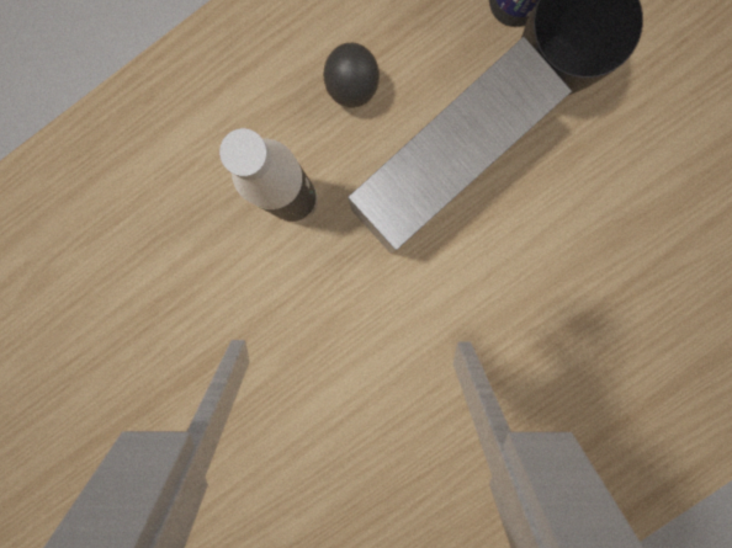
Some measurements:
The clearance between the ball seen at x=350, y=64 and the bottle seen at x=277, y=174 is 0.079 m.
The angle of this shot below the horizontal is 89 degrees.
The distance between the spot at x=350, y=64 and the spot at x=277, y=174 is 0.148 m.
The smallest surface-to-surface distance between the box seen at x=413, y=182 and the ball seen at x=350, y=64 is 0.067 m.
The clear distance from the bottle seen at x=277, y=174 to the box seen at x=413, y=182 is 0.038 m.
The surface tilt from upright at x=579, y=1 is 11 degrees.
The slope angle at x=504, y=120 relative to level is 0 degrees.
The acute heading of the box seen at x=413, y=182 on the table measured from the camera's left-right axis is 42 degrees.
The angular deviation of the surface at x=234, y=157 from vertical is 90 degrees.
